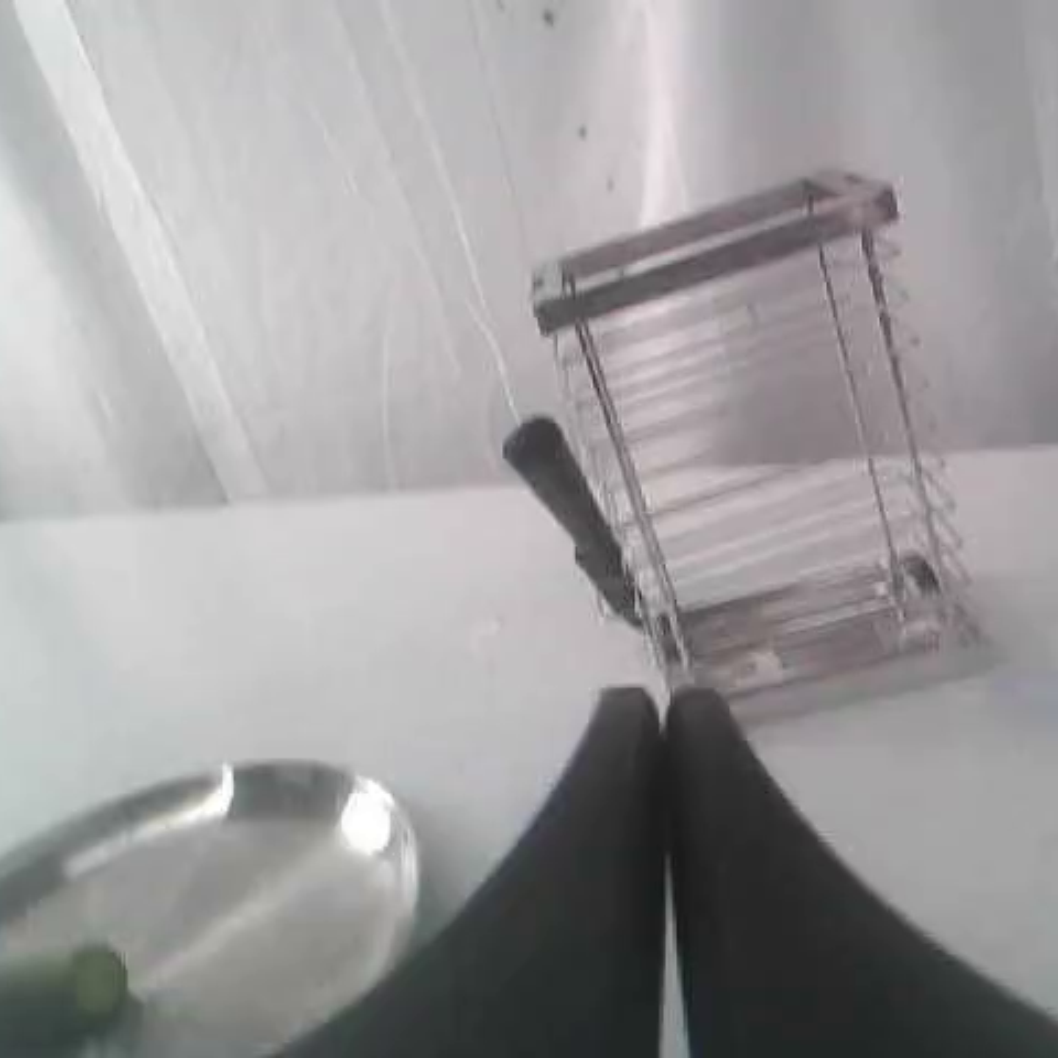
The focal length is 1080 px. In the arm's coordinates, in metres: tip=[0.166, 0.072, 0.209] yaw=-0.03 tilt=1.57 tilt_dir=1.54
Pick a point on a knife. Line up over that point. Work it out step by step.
Knife: at (569, 514)
Where the gripper would land: below the image
Gap right in the image: about -0.049 m
Gap up in the image: about 0.342 m
Image right, in the arm's axes = (cos(yaw), sin(yaw)) = (cos(-0.03), sin(-0.03)) = (1.000, -0.030)
Image up, in the arm's axes = (-sin(yaw), cos(yaw)) = (0.030, 1.000)
Move = gap right * image right + gap up * image up = -0.049 * (1.000, -0.030) + 0.342 * (0.030, 1.000) = (-0.039, 0.343) m
New position = tip + move = (0.166, 0.072) + (-0.039, 0.343) = (0.127, 0.415) m
Distance to move = sqrt((-0.039)^2 + 0.343^2) = 0.345 m
Lined up before moving (within 0.02 m)? 0.345 >= 0.02, so no
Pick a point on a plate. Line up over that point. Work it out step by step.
Plate: at (267, 869)
Where the gripper would land: below the image
Gap right in the image: about -0.209 m
Gap up in the image: about 0.290 m
Image right, in the arm's axes = (cos(yaw), sin(yaw)) = (cos(-0.03), sin(-0.03)) = (1.000, -0.030)
Image up, in the arm's axes = (-sin(yaw), cos(yaw)) = (0.030, 1.000)
Move = gap right * image right + gap up * image up = -0.209 * (1.000, -0.030) + 0.290 * (0.030, 1.000) = (-0.200, 0.296) m
New position = tip + move = (0.166, 0.072) + (-0.200, 0.296) = (-0.034, 0.368) m
Distance to move = sqrt((-0.200)^2 + 0.296^2) = 0.357 m
Lined up before moving (within 0.02 m)? 0.357 >= 0.02, so no
